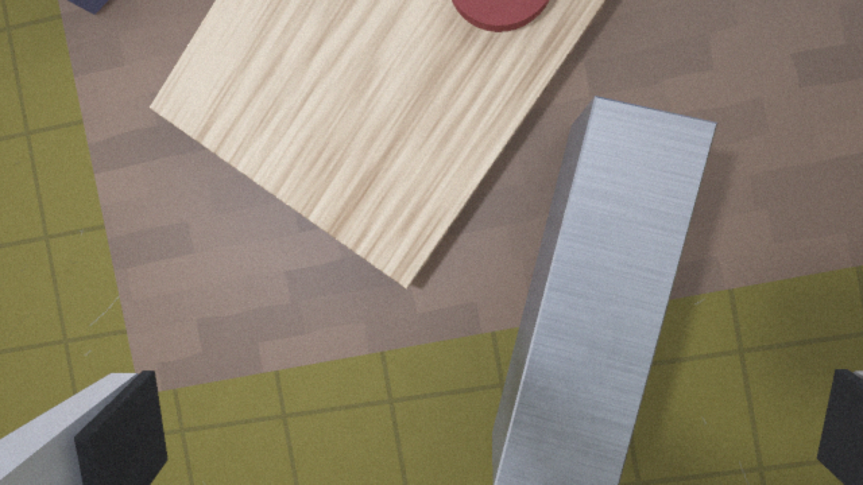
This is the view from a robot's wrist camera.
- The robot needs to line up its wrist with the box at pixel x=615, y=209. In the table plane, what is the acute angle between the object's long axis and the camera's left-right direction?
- around 76°
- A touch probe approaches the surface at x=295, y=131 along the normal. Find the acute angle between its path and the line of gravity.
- around 0°
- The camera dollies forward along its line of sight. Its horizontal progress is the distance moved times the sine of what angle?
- around 6°
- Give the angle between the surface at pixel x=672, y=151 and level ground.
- around 0°
